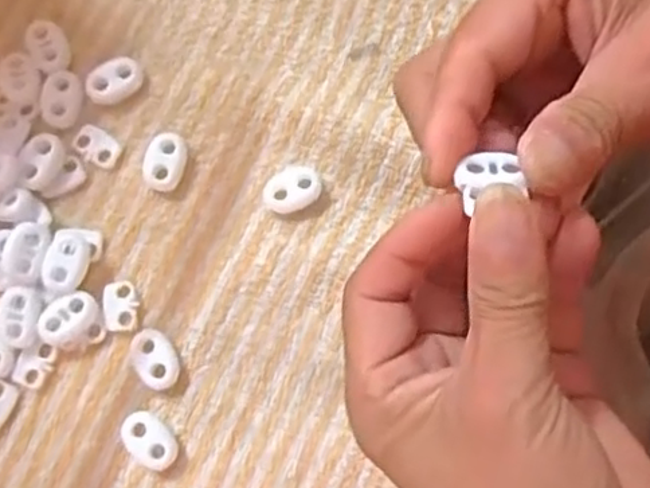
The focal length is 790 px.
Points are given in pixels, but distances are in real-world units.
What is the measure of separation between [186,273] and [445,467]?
13.0 cm

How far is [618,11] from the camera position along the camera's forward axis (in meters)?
0.235

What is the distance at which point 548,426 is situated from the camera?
0.203 metres

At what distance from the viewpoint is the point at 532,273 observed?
21.3cm

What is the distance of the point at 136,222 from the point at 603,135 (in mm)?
174

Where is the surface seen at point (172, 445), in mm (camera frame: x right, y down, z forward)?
(-54, 72, 283)

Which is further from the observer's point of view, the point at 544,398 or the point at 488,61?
the point at 488,61

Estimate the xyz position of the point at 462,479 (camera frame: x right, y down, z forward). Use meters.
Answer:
(0.038, 0.065, 0.214)

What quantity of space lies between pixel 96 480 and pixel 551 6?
221 mm

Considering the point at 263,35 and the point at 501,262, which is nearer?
the point at 501,262

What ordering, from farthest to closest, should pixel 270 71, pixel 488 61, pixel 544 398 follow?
1. pixel 270 71
2. pixel 488 61
3. pixel 544 398

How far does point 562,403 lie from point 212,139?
0.562 ft

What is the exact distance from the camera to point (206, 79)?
12.53 inches

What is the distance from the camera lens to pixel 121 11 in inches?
12.84

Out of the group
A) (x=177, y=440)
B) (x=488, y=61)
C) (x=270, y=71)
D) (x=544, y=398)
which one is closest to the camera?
(x=544, y=398)

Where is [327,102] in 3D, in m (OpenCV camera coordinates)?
(0.001, -0.054, 0.309)

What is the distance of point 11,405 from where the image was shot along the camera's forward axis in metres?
0.291

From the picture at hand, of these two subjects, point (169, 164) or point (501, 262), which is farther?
point (169, 164)

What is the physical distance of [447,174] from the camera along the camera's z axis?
232mm

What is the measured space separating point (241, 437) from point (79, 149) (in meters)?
0.126

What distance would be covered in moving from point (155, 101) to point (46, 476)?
0.147 metres

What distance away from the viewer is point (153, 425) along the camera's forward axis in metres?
0.285

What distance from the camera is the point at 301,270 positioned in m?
0.298
